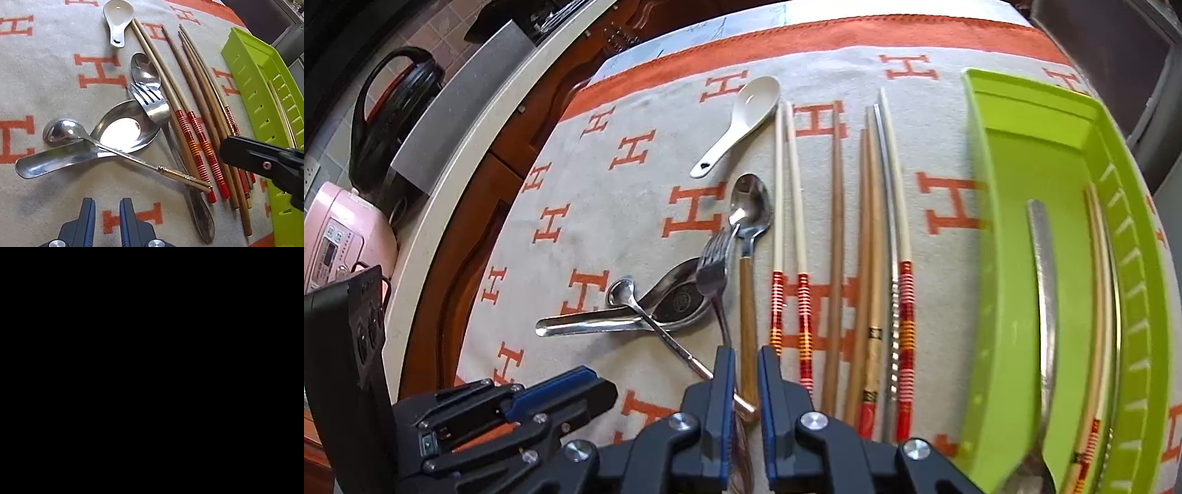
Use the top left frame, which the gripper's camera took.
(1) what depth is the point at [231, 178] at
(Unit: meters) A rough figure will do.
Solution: 0.19 m
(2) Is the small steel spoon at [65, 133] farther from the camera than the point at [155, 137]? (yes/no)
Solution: No
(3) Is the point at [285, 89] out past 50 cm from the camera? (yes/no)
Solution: No
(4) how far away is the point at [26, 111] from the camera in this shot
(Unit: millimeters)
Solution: 150 mm
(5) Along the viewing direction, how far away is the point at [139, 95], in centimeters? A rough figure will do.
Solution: 19 cm
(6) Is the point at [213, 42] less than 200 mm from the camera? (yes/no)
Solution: No
